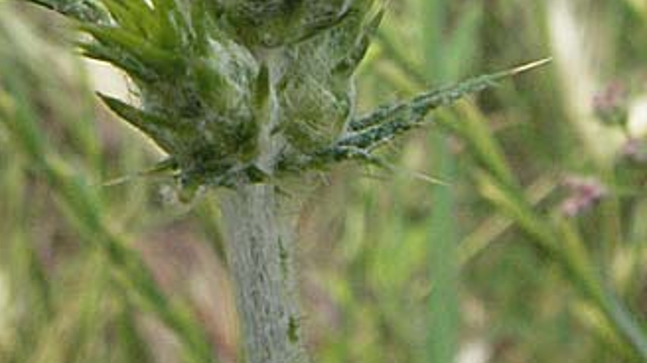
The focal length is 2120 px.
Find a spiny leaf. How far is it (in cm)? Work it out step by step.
Position in the image: (405, 117)
Edge pixels: (308, 162), (545, 60)
Span in pixels = sqrt((545 - 308)**2 + (162 - 60)**2) = 258 px
Actual span ~ 1.4 cm
Distance = focal length * actual span / span in pixels = 2120 * 1.4 / 258 = 11.5 cm
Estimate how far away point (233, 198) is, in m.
0.120
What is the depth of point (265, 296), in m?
0.119
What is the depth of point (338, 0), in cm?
11.8
